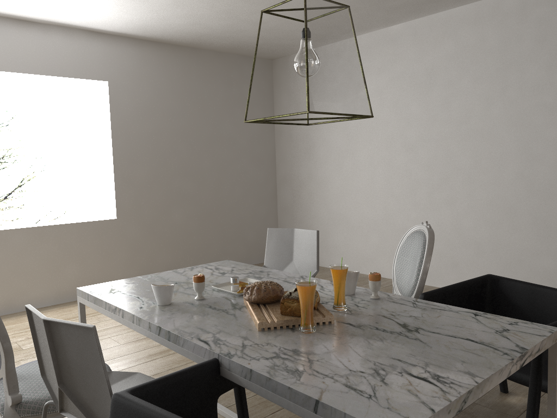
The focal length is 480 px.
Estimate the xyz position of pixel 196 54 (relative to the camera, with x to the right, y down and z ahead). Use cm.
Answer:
(-85, -160, 500)

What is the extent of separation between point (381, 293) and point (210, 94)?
12.1 ft

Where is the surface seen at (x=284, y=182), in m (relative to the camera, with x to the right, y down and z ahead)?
(0.07, -0.32, 5.71)

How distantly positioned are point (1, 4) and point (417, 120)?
344 centimetres

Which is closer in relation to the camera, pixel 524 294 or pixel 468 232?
pixel 524 294

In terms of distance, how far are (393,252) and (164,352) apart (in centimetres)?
250

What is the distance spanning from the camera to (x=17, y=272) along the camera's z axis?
397 centimetres

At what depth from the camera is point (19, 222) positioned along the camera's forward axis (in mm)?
4333

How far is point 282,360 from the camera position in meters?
1.33

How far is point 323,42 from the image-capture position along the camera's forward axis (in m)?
1.47

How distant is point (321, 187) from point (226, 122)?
4.15 ft

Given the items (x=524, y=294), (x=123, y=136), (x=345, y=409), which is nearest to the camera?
(x=345, y=409)

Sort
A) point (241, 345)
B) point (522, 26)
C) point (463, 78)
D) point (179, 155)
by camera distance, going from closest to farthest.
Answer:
point (241, 345), point (522, 26), point (463, 78), point (179, 155)

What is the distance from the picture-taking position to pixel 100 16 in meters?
3.88

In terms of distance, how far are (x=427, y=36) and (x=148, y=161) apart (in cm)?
281

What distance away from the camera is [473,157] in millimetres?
3964

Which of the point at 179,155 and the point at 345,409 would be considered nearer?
the point at 345,409

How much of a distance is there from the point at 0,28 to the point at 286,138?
9.79 ft

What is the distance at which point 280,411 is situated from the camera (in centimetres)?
221

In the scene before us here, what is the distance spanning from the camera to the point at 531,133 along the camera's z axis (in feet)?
11.9

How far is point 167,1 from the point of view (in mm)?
3608

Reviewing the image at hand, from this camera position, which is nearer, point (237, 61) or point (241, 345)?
point (241, 345)

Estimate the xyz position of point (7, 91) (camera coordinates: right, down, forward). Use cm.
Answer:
(-237, -103, 423)
